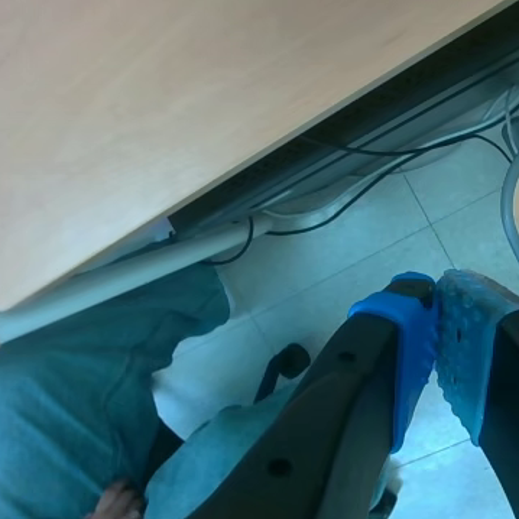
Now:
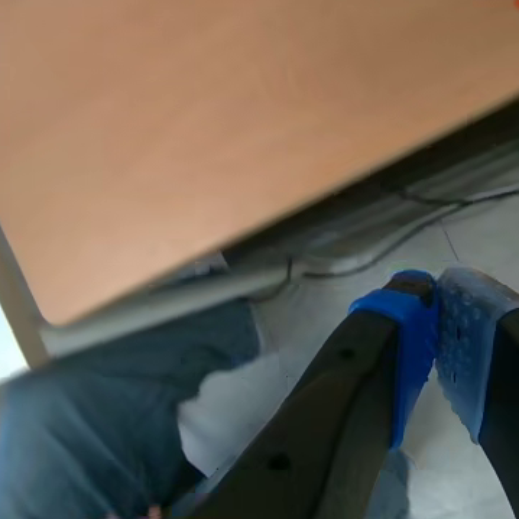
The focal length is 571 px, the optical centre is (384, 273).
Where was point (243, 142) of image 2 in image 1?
[170, 109]
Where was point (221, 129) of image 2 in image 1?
[146, 97]
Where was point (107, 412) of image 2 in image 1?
[77, 389]
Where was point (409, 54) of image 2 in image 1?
[333, 4]
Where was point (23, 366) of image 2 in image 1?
out of view
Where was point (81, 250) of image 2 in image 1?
[17, 234]
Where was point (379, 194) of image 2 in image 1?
[324, 151]
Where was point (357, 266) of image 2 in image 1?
[321, 221]
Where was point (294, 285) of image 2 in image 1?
[258, 244]
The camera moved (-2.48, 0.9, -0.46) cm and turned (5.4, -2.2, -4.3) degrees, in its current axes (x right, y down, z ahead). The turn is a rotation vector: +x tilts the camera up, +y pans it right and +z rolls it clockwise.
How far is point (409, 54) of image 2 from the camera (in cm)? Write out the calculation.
Match in image 1: (333, 4)
Lens distortion: small
Without the rotation = (333, 4) rotated by (-5.4, 2.2, 4.3) degrees = (374, 65)
Disparity in x = 374 − 409 = -35 px
Pixels from centre = 374 − 384 = -10 px
Depth = (focal length × move right − pixels from centre × move ahead) ÷ disparity = (571 × (-2.48) − (-10) × (-0.46)) ÷ (-35) = (-1416.08 − 4.6) ÷ (-35) = -1420.68 ÷ (-35) = 40.6 cm
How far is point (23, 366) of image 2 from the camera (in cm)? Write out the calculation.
Match in image 1: out of view, so can't triangulate
Depth ≈ 51.5 cm
